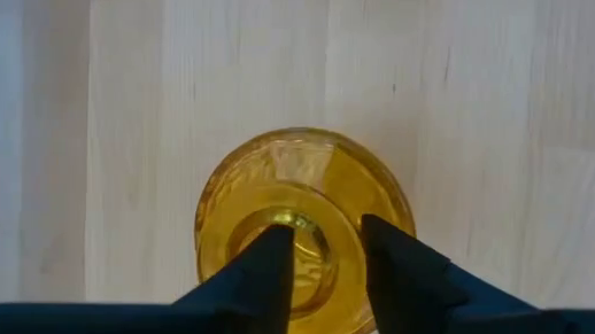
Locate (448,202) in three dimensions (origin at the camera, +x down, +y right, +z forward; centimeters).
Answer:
(1.7, 7.3, 18.1)

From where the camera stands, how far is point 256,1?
0.635 ft

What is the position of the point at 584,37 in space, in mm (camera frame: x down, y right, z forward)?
(-58, 128, 166)

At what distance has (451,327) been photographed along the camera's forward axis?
0.188ft

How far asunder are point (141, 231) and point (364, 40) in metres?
0.16

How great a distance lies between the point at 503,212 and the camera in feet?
0.58

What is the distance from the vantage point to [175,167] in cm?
20.8

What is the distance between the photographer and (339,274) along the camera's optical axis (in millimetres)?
103

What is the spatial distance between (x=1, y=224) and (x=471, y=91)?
288 millimetres

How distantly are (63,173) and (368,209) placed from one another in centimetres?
19.9

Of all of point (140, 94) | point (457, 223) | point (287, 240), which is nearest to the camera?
point (287, 240)

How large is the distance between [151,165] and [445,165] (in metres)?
0.16

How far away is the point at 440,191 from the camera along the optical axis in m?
0.18

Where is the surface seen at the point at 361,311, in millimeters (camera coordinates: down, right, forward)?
(40, 18, 104)

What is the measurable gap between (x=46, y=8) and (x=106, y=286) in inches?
6.74

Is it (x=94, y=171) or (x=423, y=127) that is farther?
(x=94, y=171)

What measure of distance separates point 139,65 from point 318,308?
0.17m

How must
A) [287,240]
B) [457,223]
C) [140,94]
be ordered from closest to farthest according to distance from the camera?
[287,240] < [457,223] < [140,94]

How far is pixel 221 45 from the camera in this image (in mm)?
199

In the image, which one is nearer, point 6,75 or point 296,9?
point 296,9

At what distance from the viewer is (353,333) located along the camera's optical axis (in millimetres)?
107

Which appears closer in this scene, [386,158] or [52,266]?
[386,158]

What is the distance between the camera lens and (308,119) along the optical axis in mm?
192
